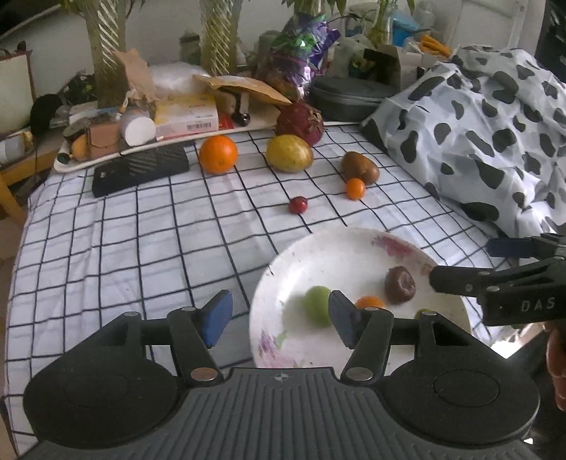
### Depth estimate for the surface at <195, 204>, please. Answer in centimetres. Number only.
29.9

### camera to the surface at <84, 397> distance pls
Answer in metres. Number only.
0.041

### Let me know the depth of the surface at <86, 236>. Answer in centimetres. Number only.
24.8

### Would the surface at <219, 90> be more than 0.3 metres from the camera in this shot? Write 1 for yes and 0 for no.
1

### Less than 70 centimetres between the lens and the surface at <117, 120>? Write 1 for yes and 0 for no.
1

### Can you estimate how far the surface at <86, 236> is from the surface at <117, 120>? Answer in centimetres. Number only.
19.9

